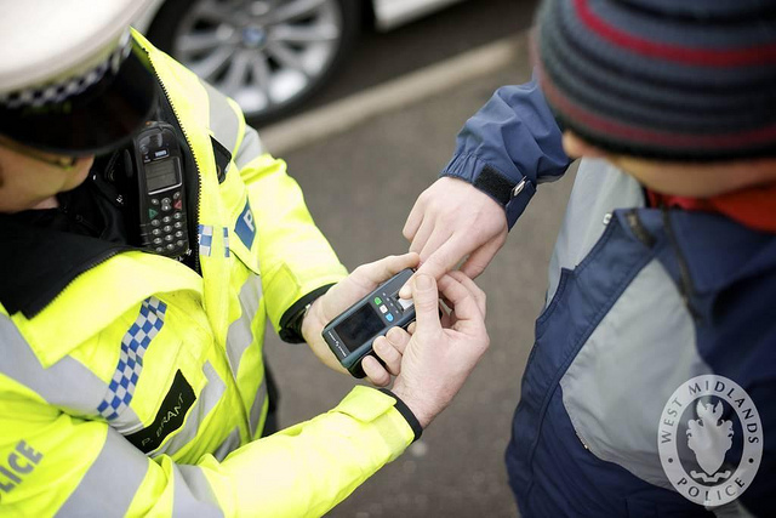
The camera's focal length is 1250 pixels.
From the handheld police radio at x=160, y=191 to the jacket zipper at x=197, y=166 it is 1.5 in.
